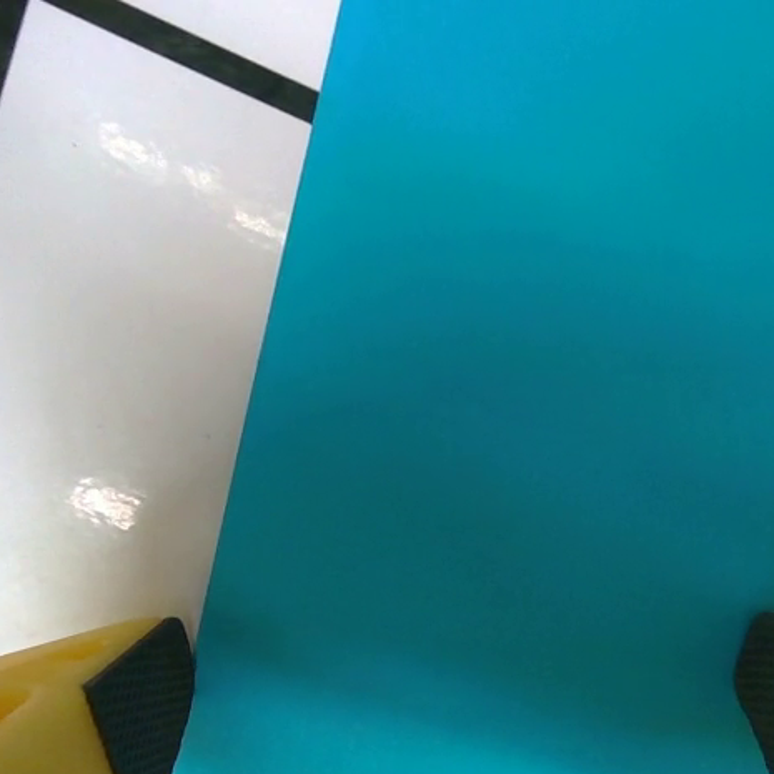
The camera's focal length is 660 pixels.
Which way should the end effector shift to line up with the teal-blue paper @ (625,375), left or right?
Answer: right
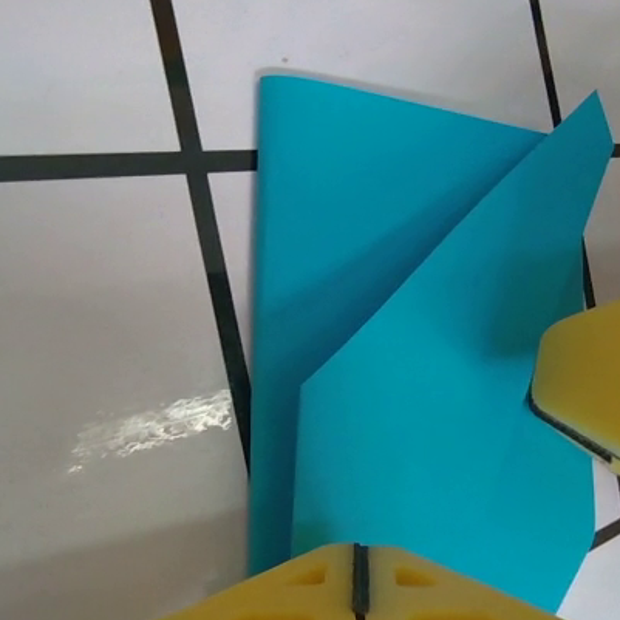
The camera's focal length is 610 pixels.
Which way should the end effector shift to line up with the teal-blue paper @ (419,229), left or right?
Answer: right
